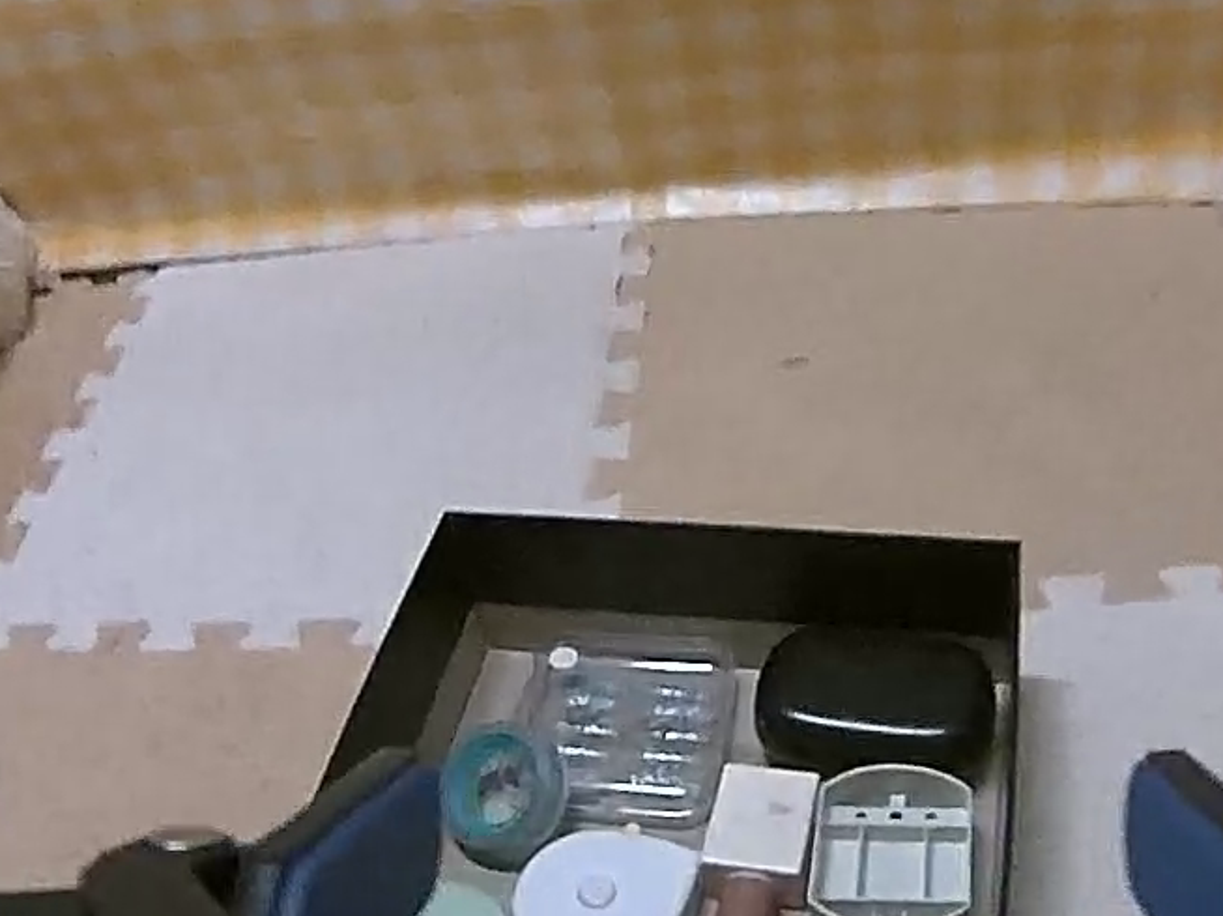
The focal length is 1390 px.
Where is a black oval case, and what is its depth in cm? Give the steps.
Position in the image: (879, 692)
Edge pixels: (756, 697), (999, 706)
Span in the image = √((999 - 756)² + (706 - 697)²) = 243 px
Actual span ≈ 7.9 cm
Depth = focal length · actual span / span in the image = 1390 · 7.9 / 243 = 45.2 cm
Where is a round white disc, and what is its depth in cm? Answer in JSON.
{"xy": [601, 907], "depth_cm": 39.9}
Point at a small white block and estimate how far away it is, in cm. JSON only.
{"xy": [765, 815], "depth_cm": 41.9}
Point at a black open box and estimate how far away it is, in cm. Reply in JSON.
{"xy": [711, 544], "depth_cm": 46.0}
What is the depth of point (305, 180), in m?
0.73
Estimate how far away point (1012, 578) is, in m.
0.44
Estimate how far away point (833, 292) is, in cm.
68.5
